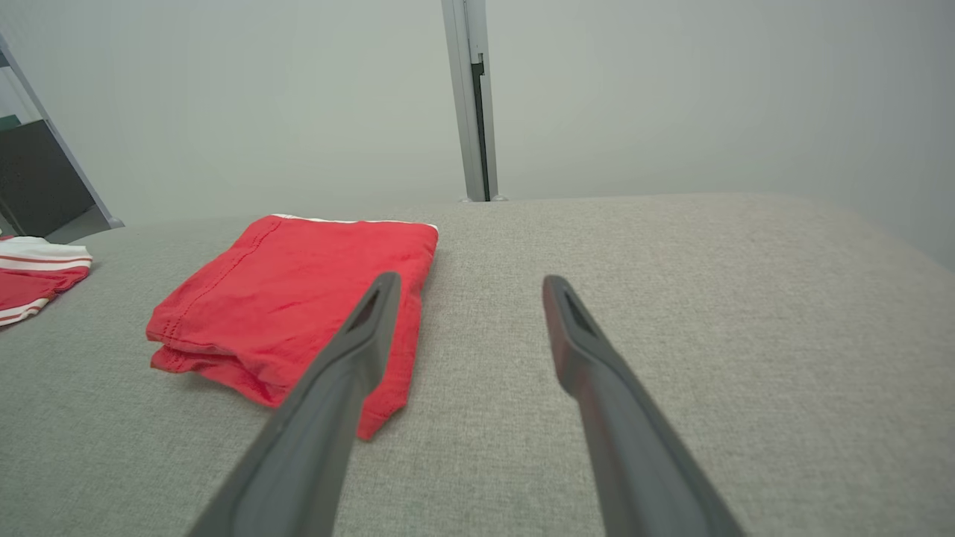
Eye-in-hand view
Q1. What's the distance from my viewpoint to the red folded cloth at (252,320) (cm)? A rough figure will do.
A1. 21

